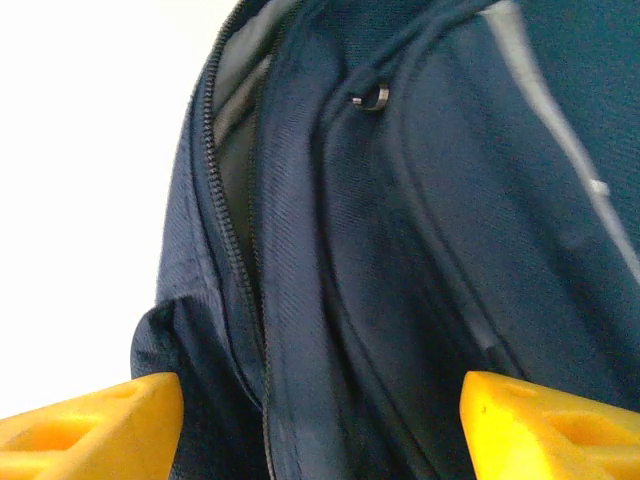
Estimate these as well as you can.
point (114,456) distance from viewpoint = 64 mm
measured distance point (445,57) to point (7,155) = 158 mm
lens-to-point (181,27) distance = 152 mm
point (528,121) ↔ point (114,456) distance = 146 mm
point (6,241) depth value = 134 mm
